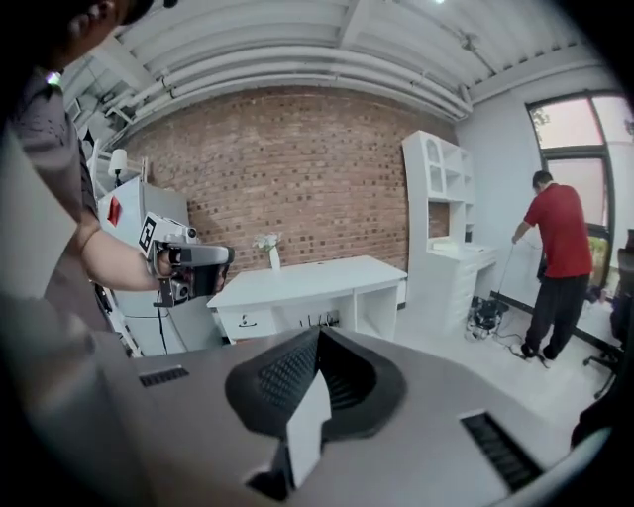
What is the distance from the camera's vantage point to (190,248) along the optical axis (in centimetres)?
17.1

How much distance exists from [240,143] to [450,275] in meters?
2.166

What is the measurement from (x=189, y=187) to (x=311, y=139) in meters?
1.206

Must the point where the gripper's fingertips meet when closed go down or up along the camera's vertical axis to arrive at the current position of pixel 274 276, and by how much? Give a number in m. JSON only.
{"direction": "down", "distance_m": 0.128}

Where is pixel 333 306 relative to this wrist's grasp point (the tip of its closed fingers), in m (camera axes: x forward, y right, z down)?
(1.323, 0.141, 0.476)

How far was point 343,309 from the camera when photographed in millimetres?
1210

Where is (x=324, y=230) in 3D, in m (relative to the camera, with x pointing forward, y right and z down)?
(1.364, 0.042, -0.212)

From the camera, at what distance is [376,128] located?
4.099 feet

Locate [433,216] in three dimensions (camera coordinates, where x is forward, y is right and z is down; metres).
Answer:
(1.536, 1.379, -0.448)

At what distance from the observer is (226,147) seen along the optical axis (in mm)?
1045

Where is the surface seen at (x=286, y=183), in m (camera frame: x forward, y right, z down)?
(1.221, -0.288, -0.608)

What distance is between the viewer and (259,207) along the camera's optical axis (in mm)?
1217

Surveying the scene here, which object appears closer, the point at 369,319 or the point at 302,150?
the point at 302,150

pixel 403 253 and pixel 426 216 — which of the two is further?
pixel 403 253

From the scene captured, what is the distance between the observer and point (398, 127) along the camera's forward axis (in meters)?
1.284

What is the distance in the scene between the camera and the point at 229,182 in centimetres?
112.2

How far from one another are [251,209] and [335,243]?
82.2 cm

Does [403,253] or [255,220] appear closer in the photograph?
[255,220]

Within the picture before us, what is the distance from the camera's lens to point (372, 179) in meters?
1.354

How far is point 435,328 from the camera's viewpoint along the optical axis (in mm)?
1206

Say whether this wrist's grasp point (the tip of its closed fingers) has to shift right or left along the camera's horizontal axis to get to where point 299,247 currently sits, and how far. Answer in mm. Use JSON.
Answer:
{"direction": "left", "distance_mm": 177}

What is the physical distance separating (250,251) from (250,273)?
0.674ft

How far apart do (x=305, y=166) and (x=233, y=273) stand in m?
1.180

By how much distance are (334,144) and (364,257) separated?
1120mm

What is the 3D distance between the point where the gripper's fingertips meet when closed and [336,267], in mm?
1090
